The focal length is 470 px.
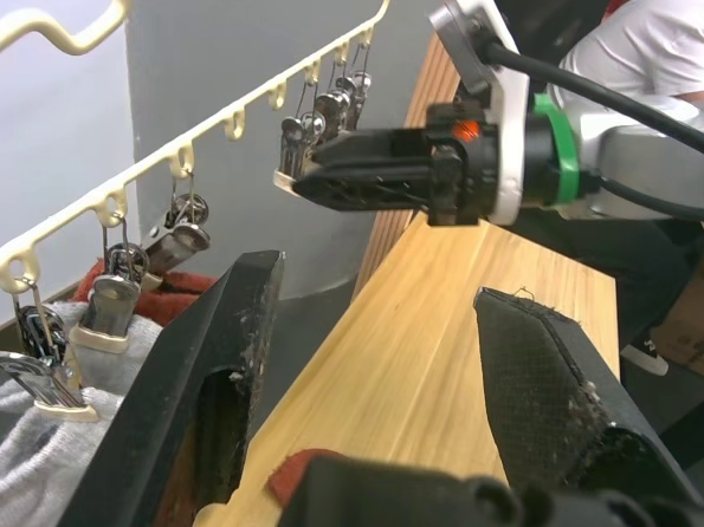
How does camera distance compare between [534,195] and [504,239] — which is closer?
[534,195]

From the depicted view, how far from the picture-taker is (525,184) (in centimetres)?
23.3

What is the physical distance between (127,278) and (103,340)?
22 mm

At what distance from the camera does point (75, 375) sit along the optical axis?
0.144 meters

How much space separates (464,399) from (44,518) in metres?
0.343

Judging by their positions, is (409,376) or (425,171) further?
(409,376)

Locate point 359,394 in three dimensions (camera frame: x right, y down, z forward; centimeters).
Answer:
(0.6, 11.9, 42.1)

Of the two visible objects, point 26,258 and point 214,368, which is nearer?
point 214,368

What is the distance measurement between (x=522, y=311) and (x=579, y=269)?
1.844ft

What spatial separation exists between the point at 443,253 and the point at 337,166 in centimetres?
38.9

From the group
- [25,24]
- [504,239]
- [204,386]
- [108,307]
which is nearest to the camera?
[204,386]

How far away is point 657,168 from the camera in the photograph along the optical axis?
0.721 feet

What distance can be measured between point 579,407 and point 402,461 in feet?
1.094

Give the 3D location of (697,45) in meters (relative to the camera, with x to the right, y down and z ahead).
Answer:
(0.673, -0.426, 0.895)

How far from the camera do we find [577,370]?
0.070m

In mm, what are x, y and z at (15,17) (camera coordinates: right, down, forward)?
(-69, -51, 94)

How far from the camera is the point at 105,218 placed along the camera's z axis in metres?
0.148

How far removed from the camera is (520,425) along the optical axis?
7.9 centimetres

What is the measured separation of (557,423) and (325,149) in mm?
195

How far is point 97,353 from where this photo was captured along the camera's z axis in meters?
0.149

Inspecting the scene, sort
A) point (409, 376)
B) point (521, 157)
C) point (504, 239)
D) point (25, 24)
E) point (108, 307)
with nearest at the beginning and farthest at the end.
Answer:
point (25, 24)
point (108, 307)
point (521, 157)
point (409, 376)
point (504, 239)

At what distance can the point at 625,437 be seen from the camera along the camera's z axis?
0.061 metres

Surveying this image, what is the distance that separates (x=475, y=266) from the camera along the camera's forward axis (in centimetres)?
58.1
